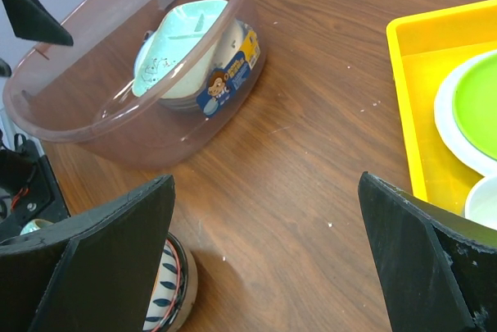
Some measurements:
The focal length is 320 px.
Input: How far should the end effector advance along its axis to be level with the yellow tray at pixel (430, 43)? Measure in cm. A rough figure will do.
Output: 31 centimeters
Input: How big is the sideways gap from the hand to the yellow tray at pixel (430, 43), and which way? Measure in cm. A rough figure will do.
Output: Right: 22 centimeters
